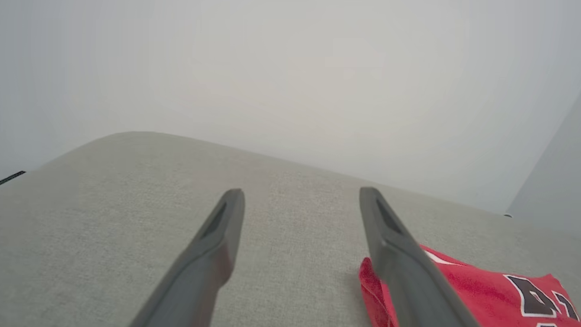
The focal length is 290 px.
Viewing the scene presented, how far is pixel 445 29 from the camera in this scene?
1.874 ft

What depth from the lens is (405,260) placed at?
2.71 inches

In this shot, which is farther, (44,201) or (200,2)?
(200,2)

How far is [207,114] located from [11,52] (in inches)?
19.27

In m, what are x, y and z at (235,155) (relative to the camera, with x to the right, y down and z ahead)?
(-0.094, -0.015, 0.505)

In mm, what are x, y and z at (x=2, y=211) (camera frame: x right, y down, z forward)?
(-292, 49, 296)

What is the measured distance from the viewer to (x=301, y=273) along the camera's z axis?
285mm

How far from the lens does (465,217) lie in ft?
1.465

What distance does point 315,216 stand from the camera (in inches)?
14.56

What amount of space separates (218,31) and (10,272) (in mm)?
535

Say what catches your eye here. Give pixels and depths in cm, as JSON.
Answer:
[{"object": "garment", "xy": [495, 310], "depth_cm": 23.7}]

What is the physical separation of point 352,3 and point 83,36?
60.1 centimetres

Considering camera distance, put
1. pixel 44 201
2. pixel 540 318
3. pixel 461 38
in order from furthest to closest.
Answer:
pixel 461 38
pixel 44 201
pixel 540 318

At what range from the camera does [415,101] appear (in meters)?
0.646

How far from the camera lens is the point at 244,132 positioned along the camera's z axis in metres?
0.717

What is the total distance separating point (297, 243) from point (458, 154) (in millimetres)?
568

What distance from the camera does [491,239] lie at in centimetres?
40.0
